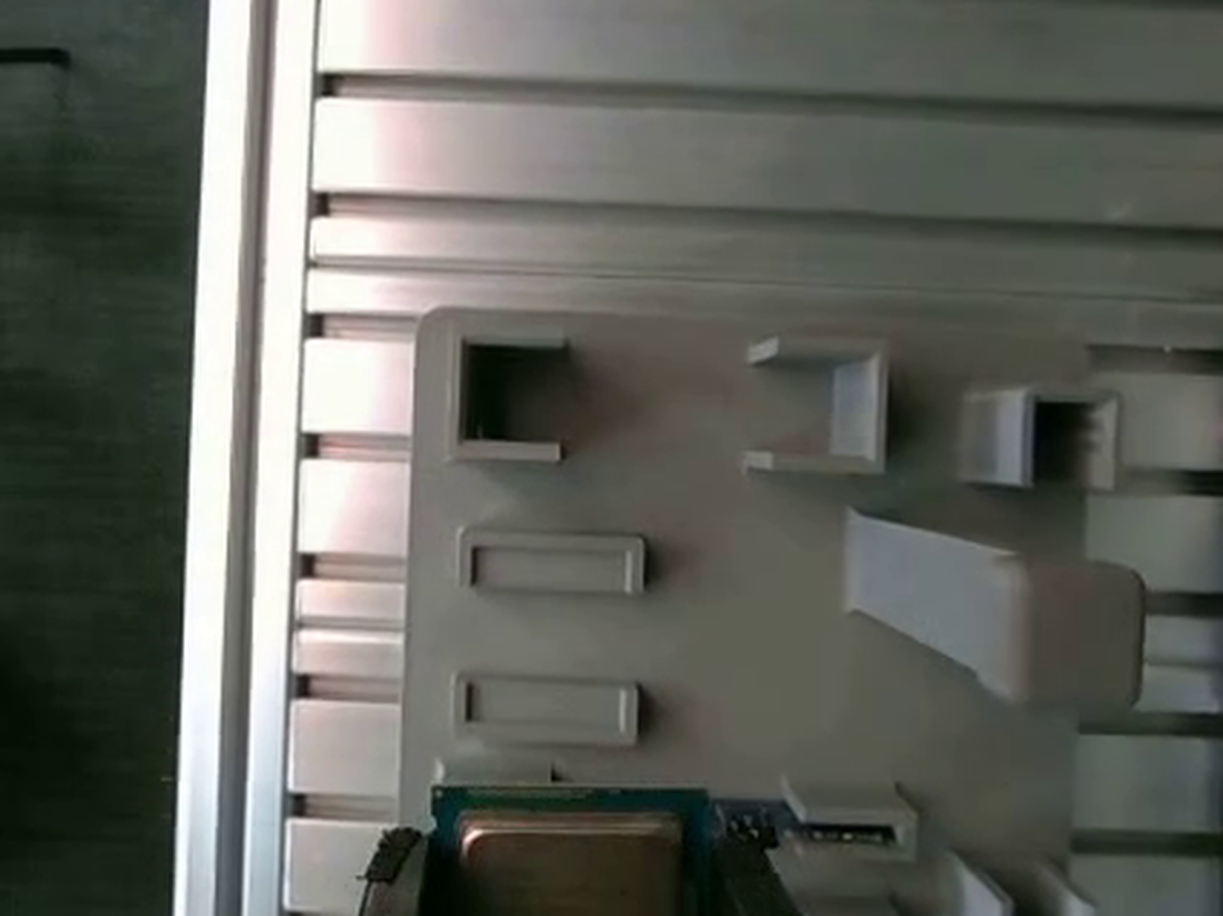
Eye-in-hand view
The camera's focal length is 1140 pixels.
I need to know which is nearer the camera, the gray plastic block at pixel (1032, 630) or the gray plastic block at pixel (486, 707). the gray plastic block at pixel (1032, 630)
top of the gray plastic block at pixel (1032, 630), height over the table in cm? 14.8 cm
